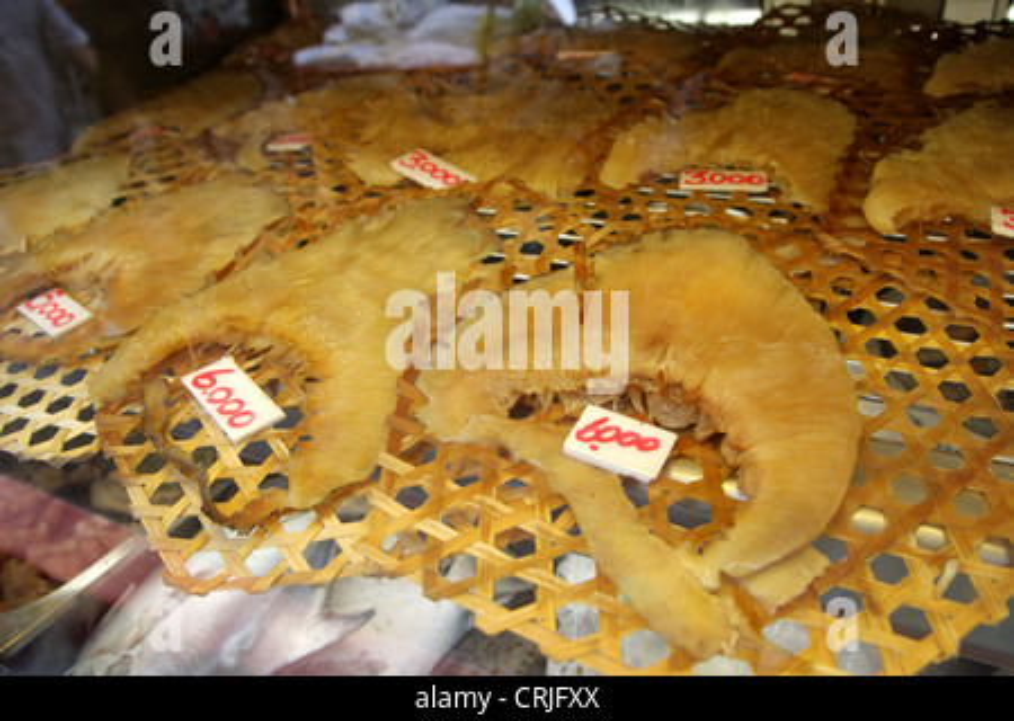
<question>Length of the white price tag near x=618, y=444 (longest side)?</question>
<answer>about 4.7 cm</answer>
